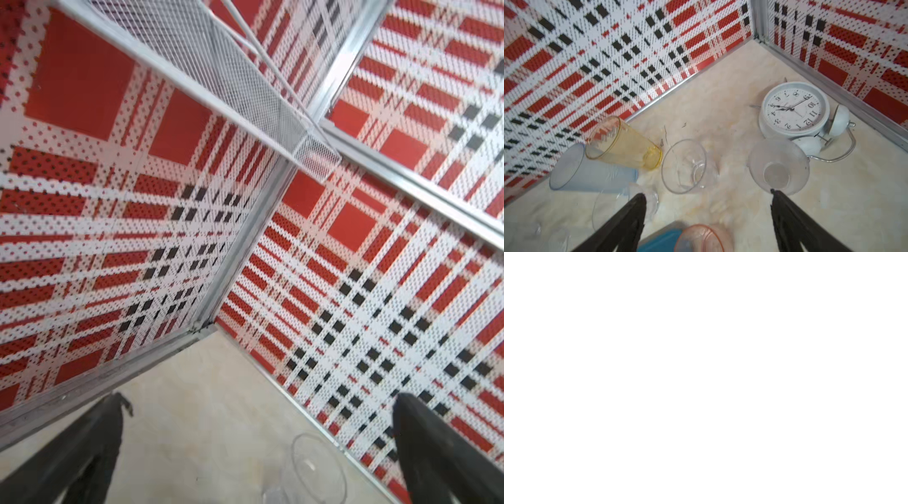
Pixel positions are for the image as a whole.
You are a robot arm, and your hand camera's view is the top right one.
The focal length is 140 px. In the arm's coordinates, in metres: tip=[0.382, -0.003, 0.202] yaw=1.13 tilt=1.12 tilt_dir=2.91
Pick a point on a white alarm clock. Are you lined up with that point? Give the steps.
White alarm clock: pixel (792, 109)
Going straight down, the gripper lands at: (751, 220)
Offset right in the picture ~ 0.104 m
Offset up in the picture ~ 0.154 m
Picture right, in the arm's axes = (cos(yaw), sin(yaw)) = (cos(1.13), sin(1.13)) = (0.427, 0.904)
Picture up, in the arm's axes = (-sin(yaw), cos(yaw)) = (-0.904, 0.427)
Move = offset right * picture right + offset up * picture up = 0.104 * (0.427, 0.904) + 0.154 * (-0.904, 0.427) = (-0.095, 0.160) m
Goal = tip + move = (0.382, -0.003) + (-0.095, 0.160) = (0.287, 0.157) m
Length of the move = sqrt((-0.095)**2 + 0.160**2) = 0.186 m
Lined up (within 0.02 m)? 0.186 >= 0.02, so no
